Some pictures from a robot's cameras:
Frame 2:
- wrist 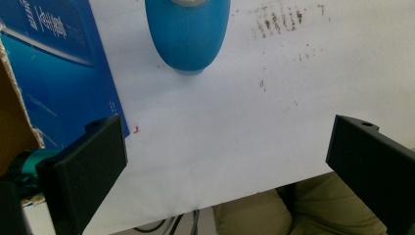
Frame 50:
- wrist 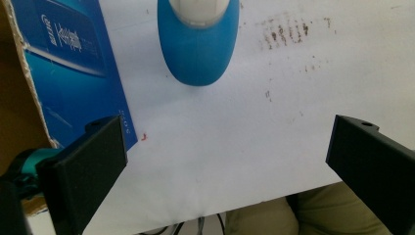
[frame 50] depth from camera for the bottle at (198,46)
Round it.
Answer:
13 centimeters
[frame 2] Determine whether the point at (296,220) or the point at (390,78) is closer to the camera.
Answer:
The point at (390,78)
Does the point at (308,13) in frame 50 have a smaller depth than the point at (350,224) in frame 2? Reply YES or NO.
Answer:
YES
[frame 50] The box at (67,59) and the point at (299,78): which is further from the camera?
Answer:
The point at (299,78)
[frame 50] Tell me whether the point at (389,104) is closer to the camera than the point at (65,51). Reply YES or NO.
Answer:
NO
